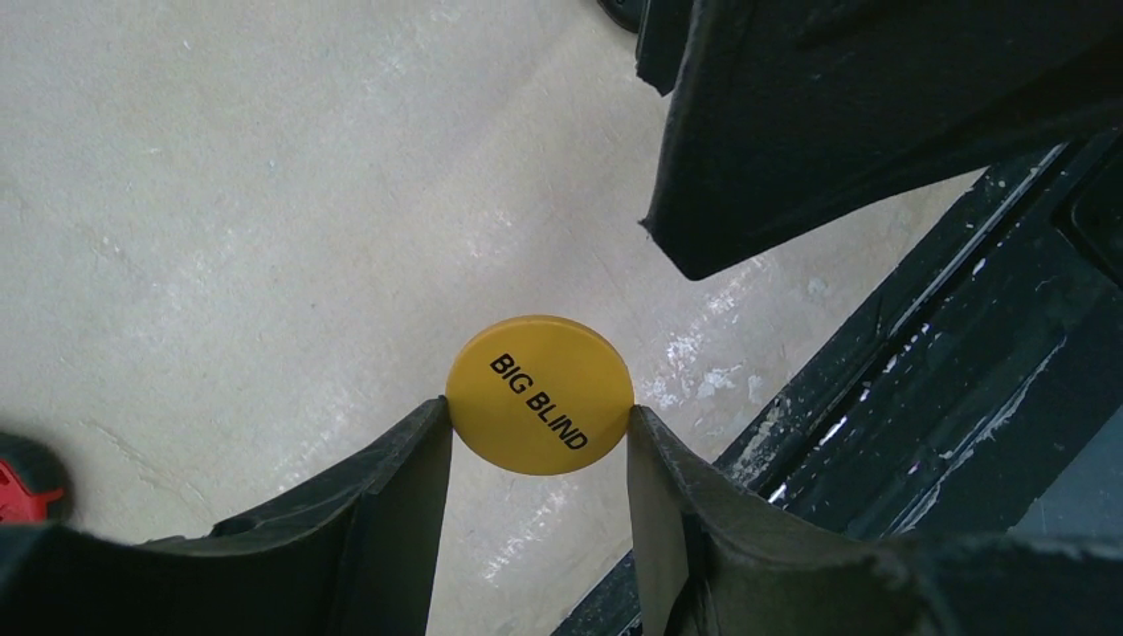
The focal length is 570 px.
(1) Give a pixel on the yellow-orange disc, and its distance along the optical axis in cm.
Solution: (x=539, y=394), 14.4 centimetres
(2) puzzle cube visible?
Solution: nope
